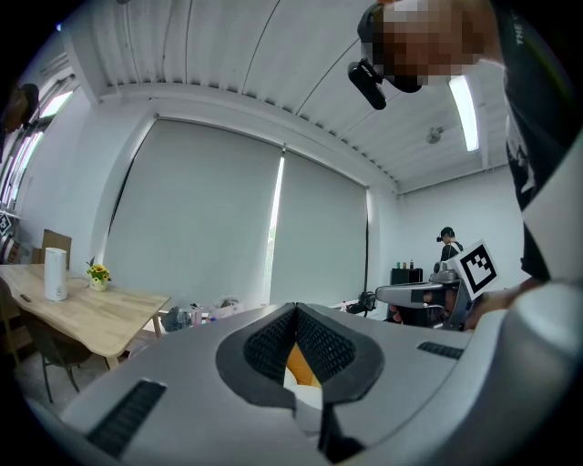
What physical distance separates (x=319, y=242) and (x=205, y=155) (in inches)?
67.19

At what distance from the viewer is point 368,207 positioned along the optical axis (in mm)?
2353

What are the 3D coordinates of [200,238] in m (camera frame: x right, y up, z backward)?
(-0.880, -0.042, -1.171)

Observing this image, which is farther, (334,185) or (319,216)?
(334,185)

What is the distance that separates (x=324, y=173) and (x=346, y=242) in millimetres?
1097

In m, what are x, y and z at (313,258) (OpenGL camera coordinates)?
(0.258, -0.293, -1.687)

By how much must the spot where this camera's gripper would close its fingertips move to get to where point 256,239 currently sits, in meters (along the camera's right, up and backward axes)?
(-0.395, -0.002, -1.312)

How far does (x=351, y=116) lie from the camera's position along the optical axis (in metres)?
1.35

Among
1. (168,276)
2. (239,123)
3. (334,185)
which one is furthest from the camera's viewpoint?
(334,185)

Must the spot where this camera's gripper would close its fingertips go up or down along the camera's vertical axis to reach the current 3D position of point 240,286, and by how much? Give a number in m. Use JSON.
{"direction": "down", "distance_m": 0.470}

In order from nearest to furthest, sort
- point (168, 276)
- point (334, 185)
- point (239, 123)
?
point (168, 276)
point (239, 123)
point (334, 185)

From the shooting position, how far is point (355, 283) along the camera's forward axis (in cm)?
201.5

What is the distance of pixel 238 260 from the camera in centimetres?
131.3

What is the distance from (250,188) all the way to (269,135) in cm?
75.8

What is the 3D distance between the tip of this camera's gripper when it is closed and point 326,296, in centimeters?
184.1

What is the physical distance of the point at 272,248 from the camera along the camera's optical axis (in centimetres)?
145.9

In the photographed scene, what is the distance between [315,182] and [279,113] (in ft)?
3.37

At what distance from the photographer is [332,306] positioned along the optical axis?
1760 mm

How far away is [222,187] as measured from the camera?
1307 mm

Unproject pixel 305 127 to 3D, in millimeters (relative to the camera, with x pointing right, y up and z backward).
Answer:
(162, 1390, -1521)

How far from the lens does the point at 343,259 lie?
6.334ft

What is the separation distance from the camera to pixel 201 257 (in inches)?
45.59

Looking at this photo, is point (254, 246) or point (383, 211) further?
point (383, 211)

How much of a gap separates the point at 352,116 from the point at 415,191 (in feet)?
7.21

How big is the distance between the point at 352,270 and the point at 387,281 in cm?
79.5

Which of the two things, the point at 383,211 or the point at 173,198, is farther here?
the point at 383,211

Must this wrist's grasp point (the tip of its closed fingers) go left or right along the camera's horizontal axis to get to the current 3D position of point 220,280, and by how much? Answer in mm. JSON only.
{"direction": "left", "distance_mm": 711}
